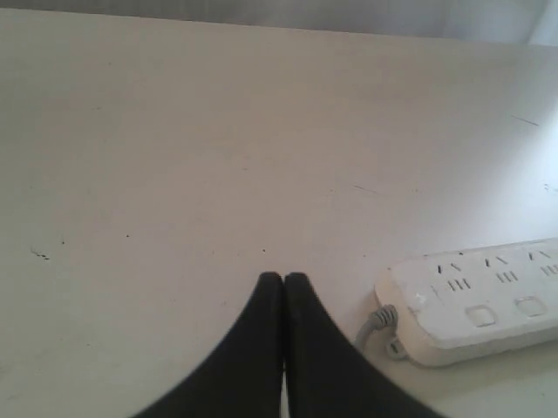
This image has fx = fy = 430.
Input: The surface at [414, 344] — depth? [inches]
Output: 9.6 in
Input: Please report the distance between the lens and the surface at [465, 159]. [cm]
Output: 44.5 cm
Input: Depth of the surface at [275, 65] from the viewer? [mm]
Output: 557 mm
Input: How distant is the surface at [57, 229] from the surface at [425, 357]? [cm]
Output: 24.2 cm
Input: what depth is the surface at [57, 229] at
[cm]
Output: 28.6 cm
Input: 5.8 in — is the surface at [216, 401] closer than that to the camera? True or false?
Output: True
